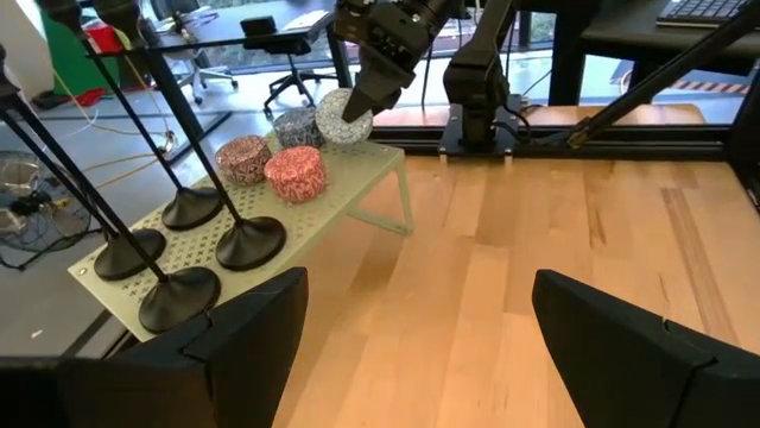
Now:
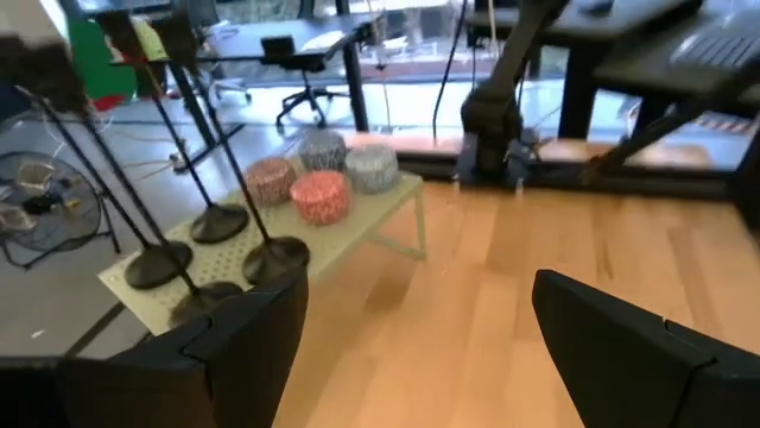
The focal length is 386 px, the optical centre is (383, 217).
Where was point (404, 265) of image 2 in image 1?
[390, 240]
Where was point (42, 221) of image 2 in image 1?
[32, 222]
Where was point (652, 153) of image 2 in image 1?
[644, 113]
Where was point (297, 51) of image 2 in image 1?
[278, 31]
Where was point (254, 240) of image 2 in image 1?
[227, 223]
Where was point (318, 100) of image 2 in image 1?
[306, 83]
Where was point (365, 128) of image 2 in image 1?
hidden
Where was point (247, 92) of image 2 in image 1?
[233, 79]
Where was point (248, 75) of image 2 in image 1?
[234, 62]
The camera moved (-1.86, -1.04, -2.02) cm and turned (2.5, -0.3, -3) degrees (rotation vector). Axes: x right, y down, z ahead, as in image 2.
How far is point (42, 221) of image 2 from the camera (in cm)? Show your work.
Match in image 1: (32, 222)
Lens distortion: small
With the camera's turn undone = (32, 222) rotated by (-2.5, 0.3, 3) degrees = (35, 221)
Disparity in x = 35 − 42 = -7 px, too small to triangulate
Estimated depth ≈ 209.1 cm
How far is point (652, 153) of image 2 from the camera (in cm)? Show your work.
Match in image 1: (644, 113)
Lens distortion: small
With the camera's turn undone = (644, 113) rotated by (-2.5, 0.3, 3) degrees = (649, 144)
Disparity in y = 144 − 153 = -9 px, too small to triangulate
Estimated depth ≈ 68.8 cm
